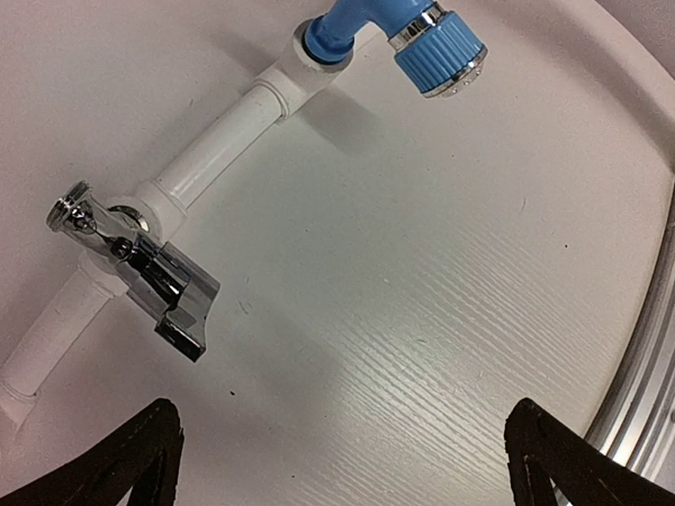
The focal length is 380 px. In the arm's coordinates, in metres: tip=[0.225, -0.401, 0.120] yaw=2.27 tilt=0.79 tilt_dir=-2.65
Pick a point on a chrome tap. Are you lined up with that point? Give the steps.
Chrome tap: pixel (170, 287)
Spot straight below the gripper: (307, 386)
Error right in the image ≈ -0.057 m
Error up in the image ≈ 0.039 m
Image right, in the arm's axes = (cos(yaw), sin(yaw)) = (cos(2.27), sin(2.27)) = (-0.644, 0.765)
Image up, in the arm's axes = (-sin(yaw), cos(yaw)) = (-0.765, -0.644)
Move = error right * image right + error up * image up = -0.057 * (-0.644, 0.765) + 0.039 * (-0.765, -0.644) = (0.007, -0.069) m
Target = tip + move = (0.225, -0.401) + (0.007, -0.069) = (0.232, -0.470) m
Length of the move = sqrt(0.007^2 + (-0.069)^2) = 0.069 m
Lined up (within 0.02 m)? 0.069 >= 0.02, so no
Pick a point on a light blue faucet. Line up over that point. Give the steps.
Light blue faucet: pixel (440, 53)
Spot straight below the gripper: (307, 386)
Error right in the image ≈ 0.041 m
Error up in the image ≈ 0.138 m
Image right, in the arm's axes = (cos(yaw), sin(yaw)) = (cos(2.27), sin(2.27)) = (-0.644, 0.765)
Image up, in the arm's axes = (-sin(yaw), cos(yaw)) = (-0.765, -0.644)
Move = error right * image right + error up * image up = 0.041 * (-0.644, 0.765) + 0.138 * (-0.765, -0.644) = (-0.132, -0.058) m
Target = tip + move = (0.225, -0.401) + (-0.132, -0.058) = (0.093, -0.459) m
Length of the move = sqrt((-0.132)^2 + (-0.058)^2) = 0.144 m
Already lined up (within 0.02 m)? 0.144 >= 0.02, so no
